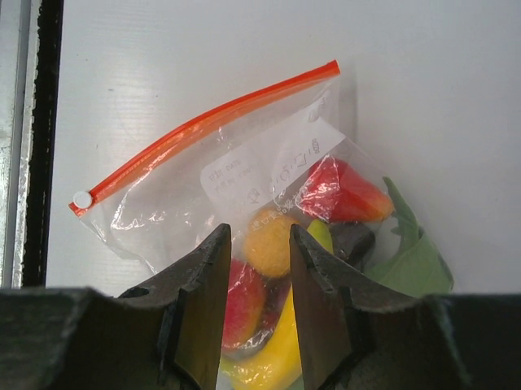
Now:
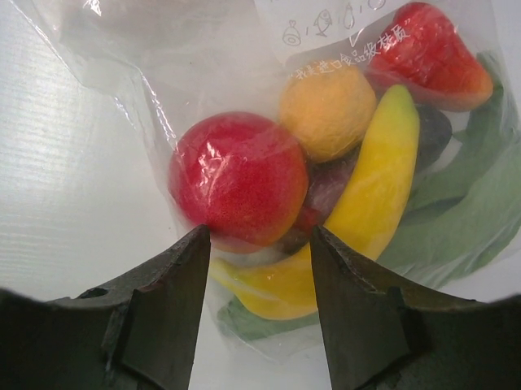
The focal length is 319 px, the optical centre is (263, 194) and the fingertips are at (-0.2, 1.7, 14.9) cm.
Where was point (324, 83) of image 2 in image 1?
[261, 233]
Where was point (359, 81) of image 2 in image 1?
[285, 225]
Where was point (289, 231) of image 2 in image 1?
[255, 334]
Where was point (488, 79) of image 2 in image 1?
[386, 194]
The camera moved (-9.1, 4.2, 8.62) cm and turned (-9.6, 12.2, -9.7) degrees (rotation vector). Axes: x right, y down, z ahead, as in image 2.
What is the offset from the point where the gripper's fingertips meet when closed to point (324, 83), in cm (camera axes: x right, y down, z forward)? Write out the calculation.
In image 1: (261, 233)
Lens distortion: small
Without the rotation = (261, 233) rotated by (9.6, -12.2, 9.7) degrees = (190, 173)
Shift in x = 190 - 324 = -134 px
Pixels from centre = 190 - 263 = -73 px
Depth = (focal length × move right - pixels from centre × move ahead) / shift = (319 × (-9.1) - (-73) × 8.62) / (-134) = (-2902.9 - (-629.26)) / (-134) = -2273.64 / (-134) = 17.0 cm
Right of the camera = (x - centre x) × depth / focal length = (324 - 263) × 17.0 / 319 = 3.3 cm
Down from the camera = (y - centre y) × depth / focal length = (83 - 194) × 17.0 / 319 = -5.9 cm
From the fingertips = (right, down, depth) - fingertips = (3.3, -5.9, 17.0) - (-0.2, 1.7, 14.9) = (3.5, -7.6, 2.1) cm
Between the fingers? no
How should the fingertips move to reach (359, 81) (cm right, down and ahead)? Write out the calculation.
In image 1: (285, 225)
Lens distortion: small
Without the rotation = (285, 225) rotated by (9.6, -12.2, 9.7) degrees = (216, 169)
Shift in x = 216 - 359 = -143 px
Pixels from centre = 216 - 263 = -47 px
Depth = (focal length × move right - pixels from centre × move ahead) / shift = (319 × (-9.1) - (-47) × 8.62) / (-143) = (-2902.9 - (-405.14)) / (-143) = -2497.76 / (-143) = 17.5 cm
Right of the camera = (x - centre x) × depth / focal length = (359 - 263) × 17.5 / 319 = 5.3 cm
Down from the camera = (y - centre y) × depth / focal length = (81 - 194) × 17.5 / 319 = -6.2 cm
From the fingertips = (right, down, depth) - fingertips = (5.3, -6.2, 17.5) - (-0.2, 1.7, 14.9) = (5.5, -7.9, 2.6) cm
Between the fingers? no
